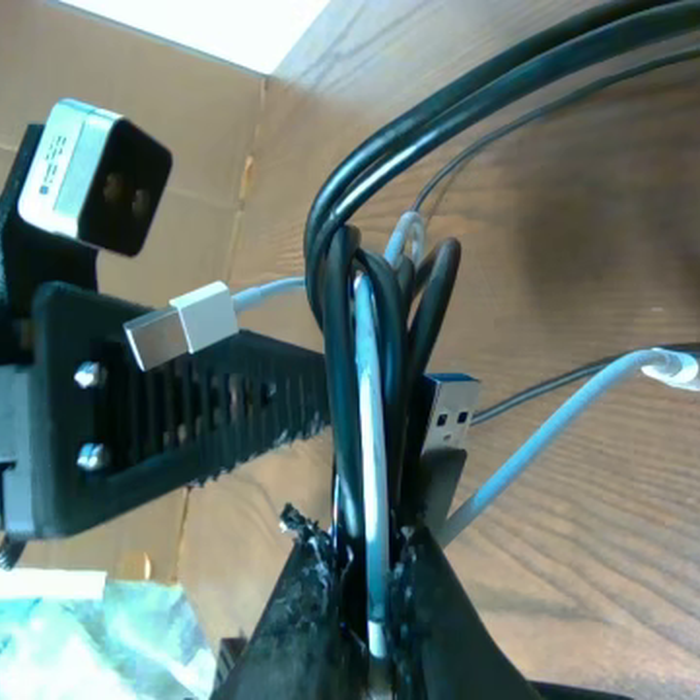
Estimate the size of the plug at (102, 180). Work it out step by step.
Real size ≈ 4.4 cm
Endpoints: (33, 155), (157, 200)
Size in the image = √((157 − 33)² + (200 − 155)²) = 132 px
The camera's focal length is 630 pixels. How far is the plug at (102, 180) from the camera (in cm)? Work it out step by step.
Distance from the camera = focal length × real size / size in the image = 630 × 4.4 / 132 = 21.0 cm
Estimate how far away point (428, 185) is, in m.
0.443
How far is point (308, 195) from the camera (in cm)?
70.0
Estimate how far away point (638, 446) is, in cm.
25.1
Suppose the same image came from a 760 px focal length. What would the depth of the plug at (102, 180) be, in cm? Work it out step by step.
Distance from the camera = focal length × real size / size in the image = 760 × 4.4 / 132 = 25.3 cm
